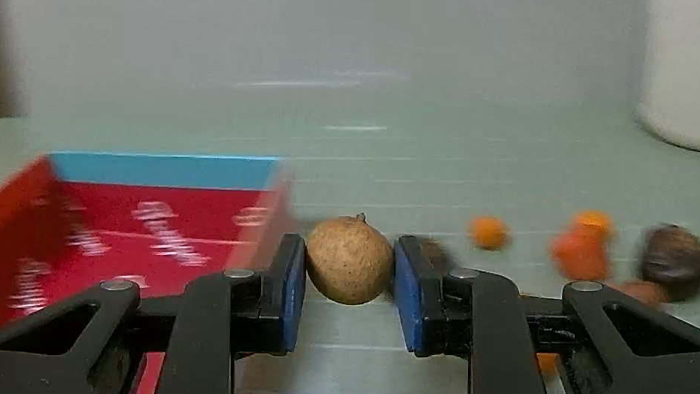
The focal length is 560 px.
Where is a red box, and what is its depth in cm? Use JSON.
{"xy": [75, 220], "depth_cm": 33.5}
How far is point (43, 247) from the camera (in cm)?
30.6
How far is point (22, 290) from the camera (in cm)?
27.4
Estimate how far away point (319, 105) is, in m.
0.560
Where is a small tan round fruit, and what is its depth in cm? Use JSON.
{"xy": [348, 254], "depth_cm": 13.5}
